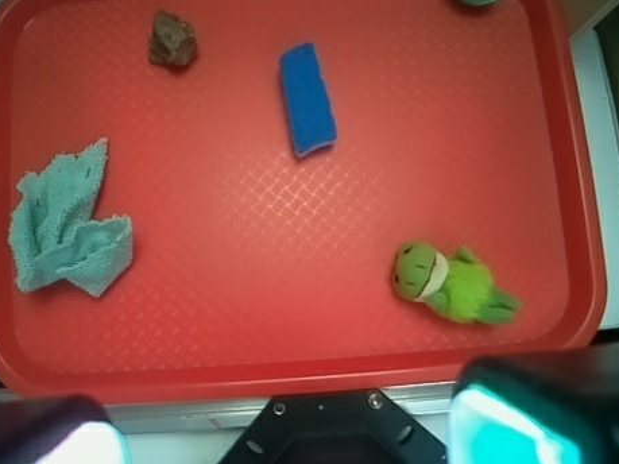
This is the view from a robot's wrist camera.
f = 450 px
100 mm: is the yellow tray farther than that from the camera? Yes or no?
yellow tray not found

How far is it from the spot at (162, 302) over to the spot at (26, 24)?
226 mm

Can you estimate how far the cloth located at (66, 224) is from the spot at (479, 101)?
288 mm

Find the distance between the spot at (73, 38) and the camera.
309 mm

